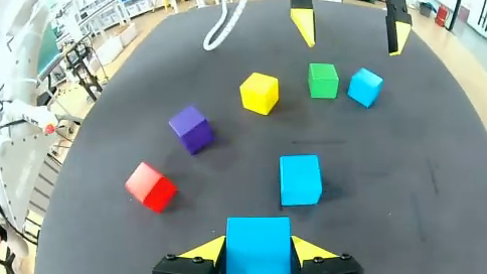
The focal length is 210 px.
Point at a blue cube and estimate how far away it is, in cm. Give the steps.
Pixel: (301, 181)
Opposite edges: (300, 155), (300, 204)
Apparent size = 204 - 155 = 49 px
Actual size ~ 3.9 cm
Depth = focal length * actual size / apparent size = 210 * 3.9 / 49 = 16.7 cm
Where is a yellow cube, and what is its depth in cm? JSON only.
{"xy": [261, 89], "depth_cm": 20.7}
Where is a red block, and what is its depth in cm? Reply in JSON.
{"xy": [146, 184], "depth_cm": 15.8}
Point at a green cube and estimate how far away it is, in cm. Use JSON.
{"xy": [323, 76], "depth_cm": 21.6}
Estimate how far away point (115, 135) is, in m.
0.234
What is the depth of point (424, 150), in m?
0.190
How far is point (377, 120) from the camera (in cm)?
21.5
